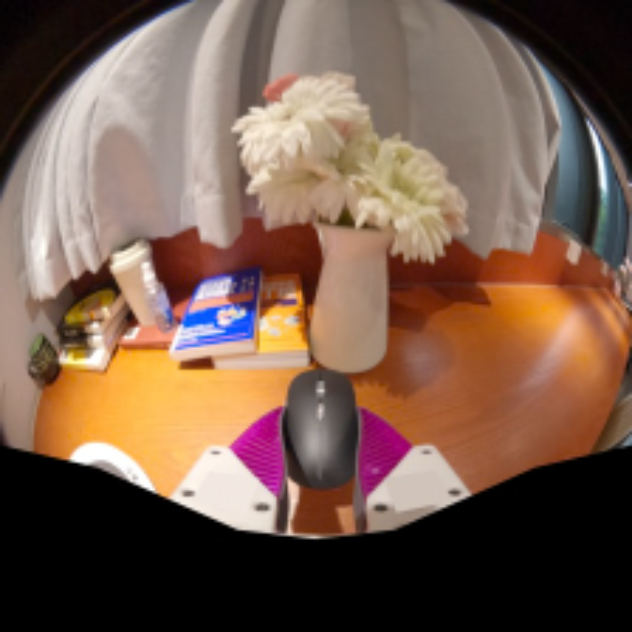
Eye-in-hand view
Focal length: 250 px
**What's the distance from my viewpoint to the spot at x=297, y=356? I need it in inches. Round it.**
14in.

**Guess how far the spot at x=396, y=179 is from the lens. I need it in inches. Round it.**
7in.

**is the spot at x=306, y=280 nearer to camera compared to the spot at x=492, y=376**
No.

